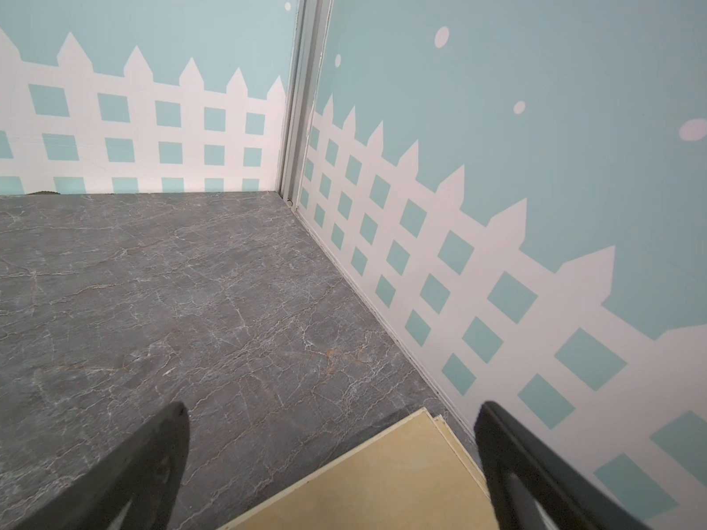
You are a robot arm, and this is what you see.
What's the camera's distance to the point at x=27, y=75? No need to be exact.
31 centimeters or so.
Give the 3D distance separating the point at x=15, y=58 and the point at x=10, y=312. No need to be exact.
~27 centimeters
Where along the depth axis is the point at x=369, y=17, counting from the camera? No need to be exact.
Close to 34 centimeters.
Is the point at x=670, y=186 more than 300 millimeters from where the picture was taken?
No.
